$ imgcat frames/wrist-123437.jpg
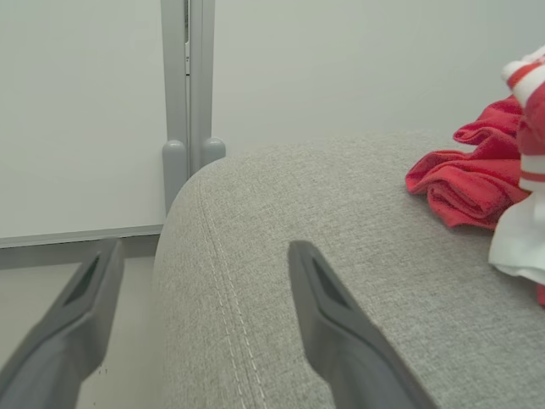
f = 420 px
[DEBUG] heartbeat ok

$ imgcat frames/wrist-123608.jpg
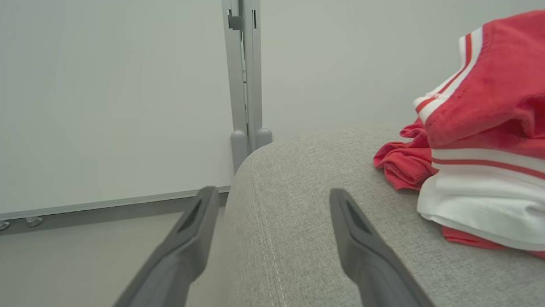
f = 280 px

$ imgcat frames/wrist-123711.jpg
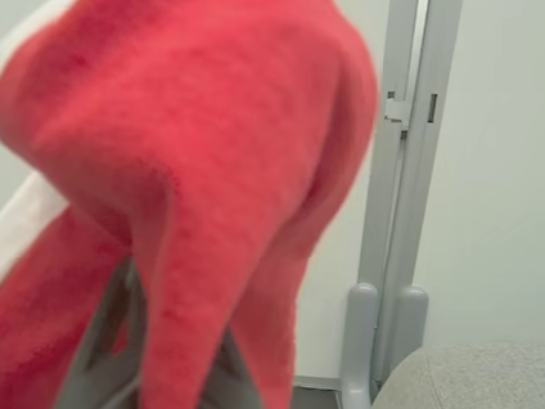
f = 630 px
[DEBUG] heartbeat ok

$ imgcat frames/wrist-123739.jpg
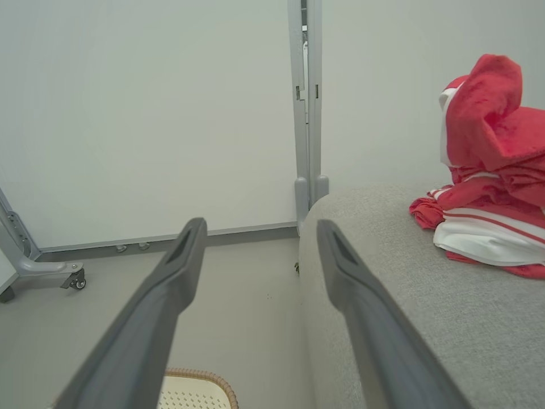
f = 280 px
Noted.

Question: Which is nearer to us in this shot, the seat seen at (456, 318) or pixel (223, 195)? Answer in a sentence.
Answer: When the seat seen at (456, 318) and pixel (223, 195) are compared by distance to the camera, the closer is the seat seen at (456, 318).

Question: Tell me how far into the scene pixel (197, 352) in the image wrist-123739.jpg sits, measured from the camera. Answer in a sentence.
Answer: In camera coordinates, pixel (197, 352) in the image wrist-123739.jpg has a depth of 63.2 cm.

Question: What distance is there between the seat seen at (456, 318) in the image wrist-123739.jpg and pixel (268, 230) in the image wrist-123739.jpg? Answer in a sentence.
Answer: The estimated distance from pixel (268, 230) in the image wrist-123739.jpg to the seat seen at (456, 318) in the image wrist-123739.jpg is 80.1 cm.

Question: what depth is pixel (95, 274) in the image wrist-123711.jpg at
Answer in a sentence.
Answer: The camera sees pixel (95, 274) in the image wrist-123711.jpg at a depth of 10.9 cm.

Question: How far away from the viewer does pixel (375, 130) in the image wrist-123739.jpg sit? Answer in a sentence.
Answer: From the lens, pixel (375, 130) in the image wrist-123739.jpg is about 82.1 cm away.

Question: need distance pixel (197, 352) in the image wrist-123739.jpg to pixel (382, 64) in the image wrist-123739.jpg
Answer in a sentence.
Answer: The Euclidean distance from pixel (197, 352) in the image wrist-123739.jpg to pixel (382, 64) in the image wrist-123739.jpg measures 85.2 cm.

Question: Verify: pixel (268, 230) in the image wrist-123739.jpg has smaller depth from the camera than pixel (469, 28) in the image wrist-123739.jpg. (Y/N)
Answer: N.

